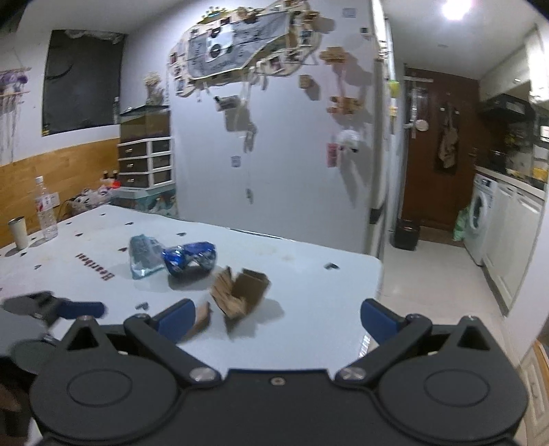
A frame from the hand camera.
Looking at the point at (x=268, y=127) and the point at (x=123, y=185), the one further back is the point at (x=123, y=185).
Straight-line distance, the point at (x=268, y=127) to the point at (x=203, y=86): 0.48 meters.
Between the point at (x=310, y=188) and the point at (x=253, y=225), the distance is 0.37 meters.
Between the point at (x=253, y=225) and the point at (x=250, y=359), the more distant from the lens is the point at (x=253, y=225).
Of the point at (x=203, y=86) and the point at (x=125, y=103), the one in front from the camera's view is the point at (x=203, y=86).
